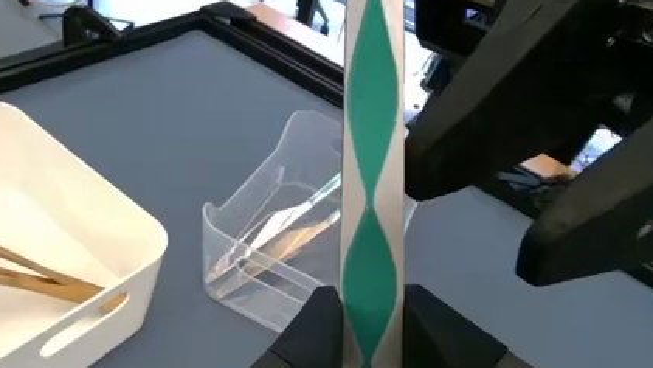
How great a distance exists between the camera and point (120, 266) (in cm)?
36.3

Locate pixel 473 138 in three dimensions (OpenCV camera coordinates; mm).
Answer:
(30, -9, 105)

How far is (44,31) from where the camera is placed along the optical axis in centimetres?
222.7

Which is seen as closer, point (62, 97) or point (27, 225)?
point (27, 225)

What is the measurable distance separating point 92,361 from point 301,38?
1.891 feet

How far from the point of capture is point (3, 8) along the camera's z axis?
7.490 ft

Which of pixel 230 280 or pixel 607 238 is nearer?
pixel 607 238

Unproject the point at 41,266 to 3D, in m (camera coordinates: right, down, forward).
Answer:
(-0.192, 0.055, 0.331)

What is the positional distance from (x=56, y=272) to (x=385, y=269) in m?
0.31

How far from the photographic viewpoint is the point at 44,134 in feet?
1.17

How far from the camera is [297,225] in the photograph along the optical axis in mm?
422

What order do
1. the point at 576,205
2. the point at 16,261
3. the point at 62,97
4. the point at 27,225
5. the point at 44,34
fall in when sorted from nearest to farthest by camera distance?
the point at 576,205, the point at 16,261, the point at 27,225, the point at 62,97, the point at 44,34

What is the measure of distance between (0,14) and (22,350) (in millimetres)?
2505

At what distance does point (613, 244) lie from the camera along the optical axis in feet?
0.30

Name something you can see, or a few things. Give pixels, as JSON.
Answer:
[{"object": "clear plastic tray", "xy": [278, 238]}]

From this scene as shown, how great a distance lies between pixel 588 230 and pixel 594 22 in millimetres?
57

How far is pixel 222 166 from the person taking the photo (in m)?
0.51

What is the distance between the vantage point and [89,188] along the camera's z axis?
34.8cm
